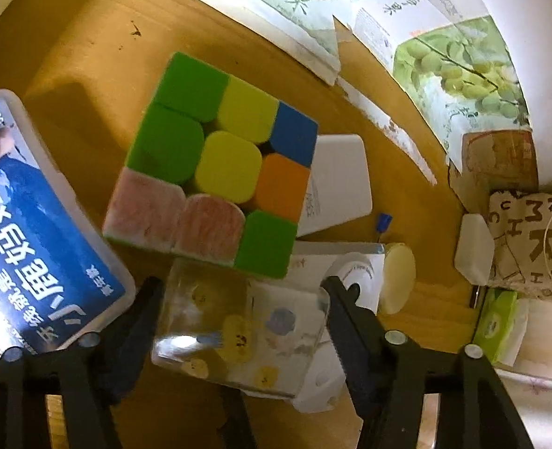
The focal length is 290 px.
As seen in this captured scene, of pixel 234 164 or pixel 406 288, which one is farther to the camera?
pixel 406 288

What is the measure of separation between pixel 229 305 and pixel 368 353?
51 millimetres

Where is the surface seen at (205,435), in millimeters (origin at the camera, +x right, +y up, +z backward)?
(-37, -126, -133)

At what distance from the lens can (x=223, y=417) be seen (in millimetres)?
139

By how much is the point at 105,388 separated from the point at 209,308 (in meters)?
0.048

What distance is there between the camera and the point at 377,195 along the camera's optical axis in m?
0.197

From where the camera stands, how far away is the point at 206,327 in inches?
3.84

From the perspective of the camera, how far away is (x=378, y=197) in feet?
0.650

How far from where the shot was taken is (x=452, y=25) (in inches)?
6.28

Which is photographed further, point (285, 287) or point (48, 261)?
point (285, 287)

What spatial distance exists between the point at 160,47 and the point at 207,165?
0.086 meters

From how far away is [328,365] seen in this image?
153 mm

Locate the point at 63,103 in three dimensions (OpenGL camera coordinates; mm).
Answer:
(-88, 51, -88)

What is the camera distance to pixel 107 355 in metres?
0.066

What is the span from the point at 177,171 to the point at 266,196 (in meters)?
0.027

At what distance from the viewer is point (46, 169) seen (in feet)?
0.211
